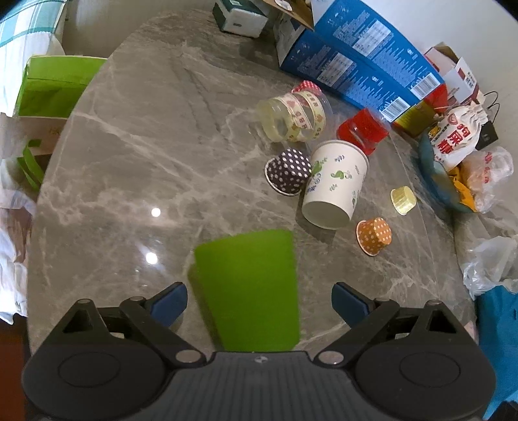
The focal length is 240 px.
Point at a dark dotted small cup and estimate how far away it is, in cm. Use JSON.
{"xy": [287, 171], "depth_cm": 24.2}
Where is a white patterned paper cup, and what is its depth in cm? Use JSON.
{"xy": [339, 164], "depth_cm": 23.3}
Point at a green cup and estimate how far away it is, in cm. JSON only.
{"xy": [247, 275], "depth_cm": 14.6}
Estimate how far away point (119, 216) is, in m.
0.180
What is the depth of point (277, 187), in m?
0.259
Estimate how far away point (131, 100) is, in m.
0.224
